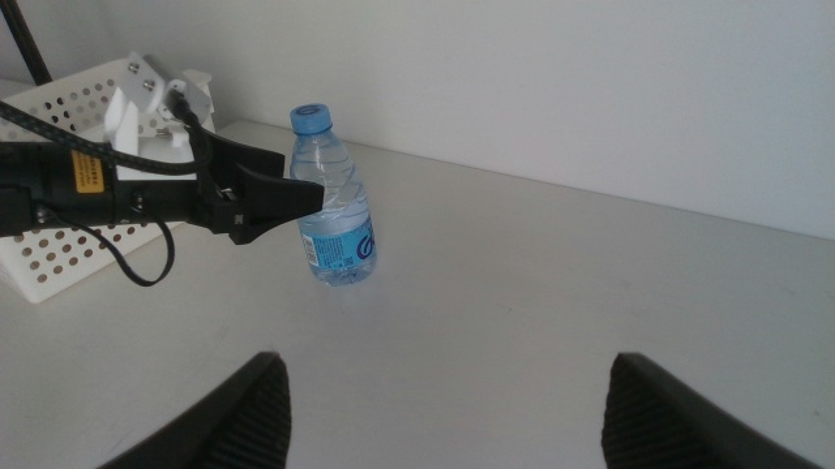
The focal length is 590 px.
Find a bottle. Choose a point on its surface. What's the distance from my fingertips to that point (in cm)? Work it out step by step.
Where the fingertips would meet: at (445, 396), depth ≈ 11.9 cm
Bottle: at (337, 229), depth ≈ 50.8 cm
Ahead = object depth - fingertip depth = 50.8 - 11.9 = 38.9 cm
Right of the fingertips ≈ -6.9 cm
Down from the fingertips ≈ -3.9 cm
Straight-line distance = sqrt(ahead^2 + right^2 + down^2) = sqrt(38.9^2 + (-6.9)^2 + (-3.9)^2) = 39.7 cm
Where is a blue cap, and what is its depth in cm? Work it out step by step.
Location: (311, 115)
Edges: (291, 123), (329, 115)
Apparent span = sqrt((329 - 291)^2 + (123 - 115)^2) = 39 px
True span ≈ 3.1 cm
Distance from the camera = focal length * true span / apparent span = 590 * 3.1 / 39 = 46.9 cm
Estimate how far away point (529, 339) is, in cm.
46.7
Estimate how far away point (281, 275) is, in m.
0.574
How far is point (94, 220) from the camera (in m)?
0.368
